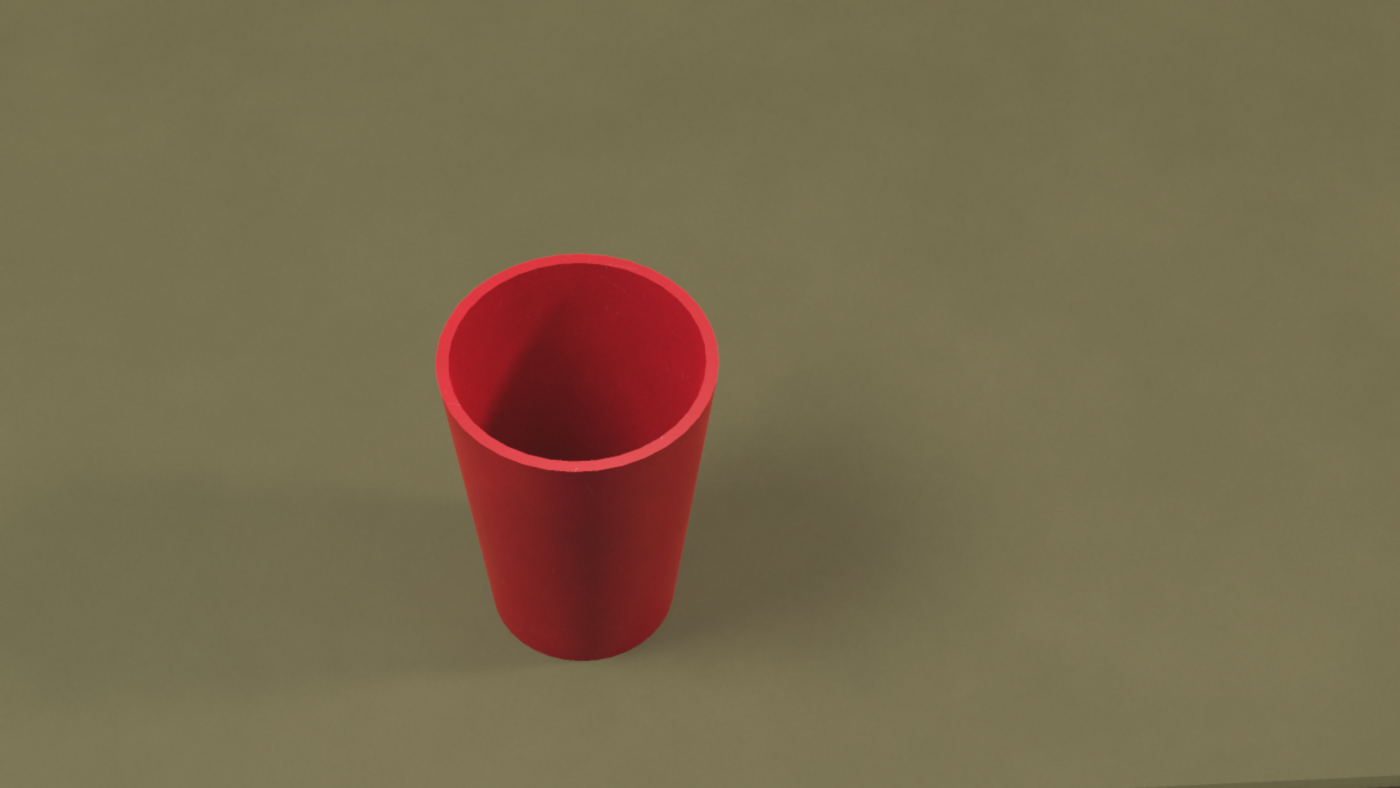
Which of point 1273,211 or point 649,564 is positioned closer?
point 649,564

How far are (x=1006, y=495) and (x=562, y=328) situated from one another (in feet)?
0.455

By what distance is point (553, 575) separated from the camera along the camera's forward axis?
790 mm

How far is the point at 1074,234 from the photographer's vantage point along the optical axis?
923 millimetres

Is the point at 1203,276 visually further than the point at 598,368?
Yes

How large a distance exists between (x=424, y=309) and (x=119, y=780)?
0.560 feet

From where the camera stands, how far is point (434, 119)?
0.949 m

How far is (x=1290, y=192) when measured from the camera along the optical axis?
0.934m

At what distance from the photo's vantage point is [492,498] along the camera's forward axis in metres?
0.772

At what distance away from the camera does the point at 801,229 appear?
36.33 inches

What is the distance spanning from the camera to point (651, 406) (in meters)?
0.814

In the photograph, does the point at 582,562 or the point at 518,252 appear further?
the point at 518,252

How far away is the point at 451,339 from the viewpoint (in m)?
0.773

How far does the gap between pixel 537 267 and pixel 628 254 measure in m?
0.130

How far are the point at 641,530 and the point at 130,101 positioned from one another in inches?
10.30

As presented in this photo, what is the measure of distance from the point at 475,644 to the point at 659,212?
159 mm

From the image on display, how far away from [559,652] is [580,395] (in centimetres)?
6.7

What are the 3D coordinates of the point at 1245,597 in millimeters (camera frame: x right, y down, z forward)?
(144, 54, 842)

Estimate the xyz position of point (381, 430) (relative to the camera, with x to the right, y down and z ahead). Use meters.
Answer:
(-0.087, 0.010, 0.874)

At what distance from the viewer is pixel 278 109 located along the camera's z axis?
95.0 cm

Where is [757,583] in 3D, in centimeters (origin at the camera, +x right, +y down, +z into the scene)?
(1.5, 5.0, 84.3)
